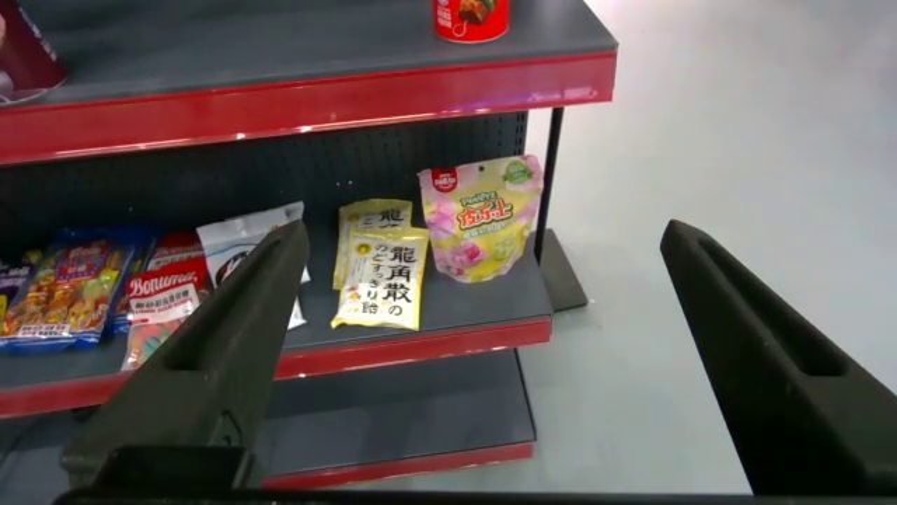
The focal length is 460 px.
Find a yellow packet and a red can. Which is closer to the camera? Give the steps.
Yellow packet: at (387, 251), depth ≈ 76.6 cm
Red can: at (487, 23), depth ≈ 37.9 cm
Depths: 37.9 < 76.6
Answer: red can
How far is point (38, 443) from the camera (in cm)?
101.6
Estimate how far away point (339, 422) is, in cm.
101.7
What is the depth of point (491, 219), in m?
0.67
